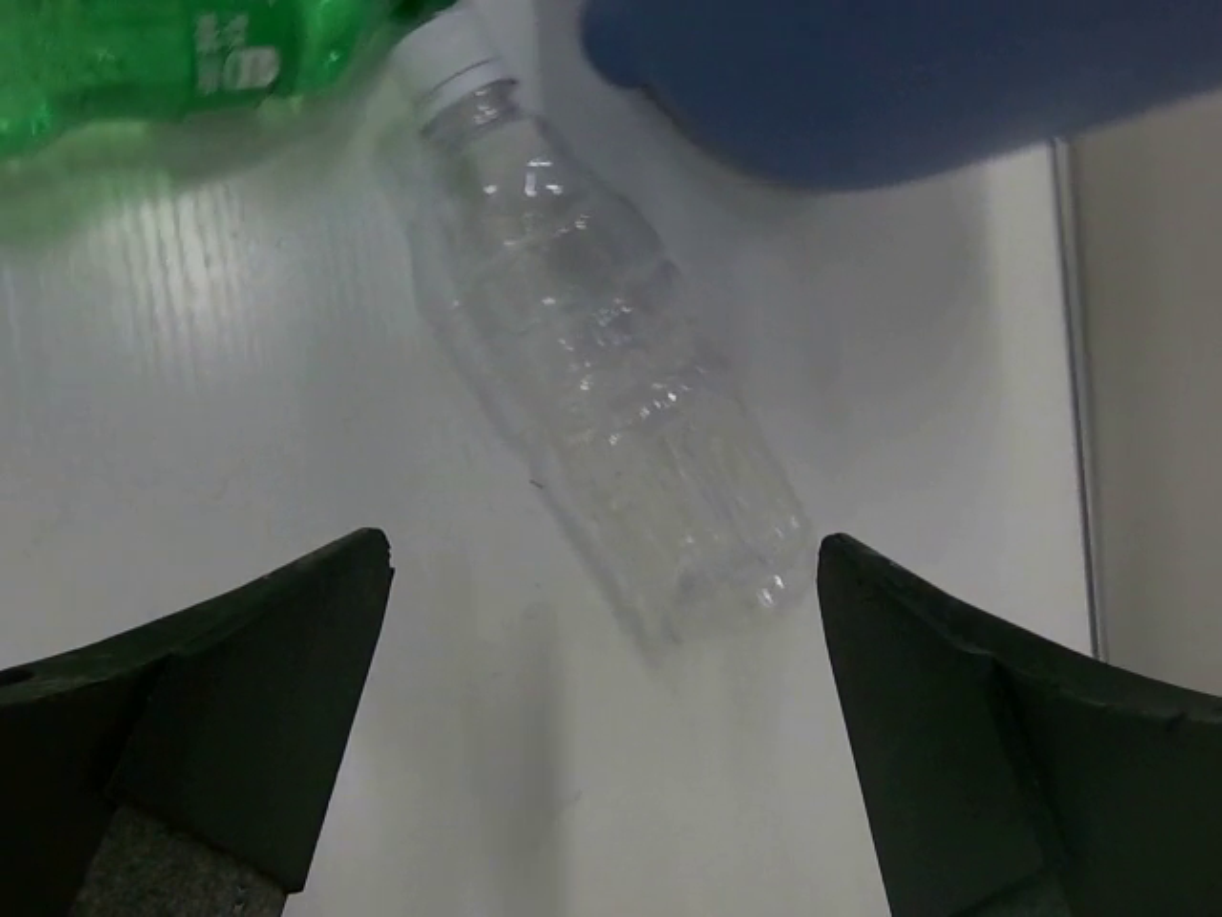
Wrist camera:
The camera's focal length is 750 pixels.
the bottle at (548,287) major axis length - 24 centimeters
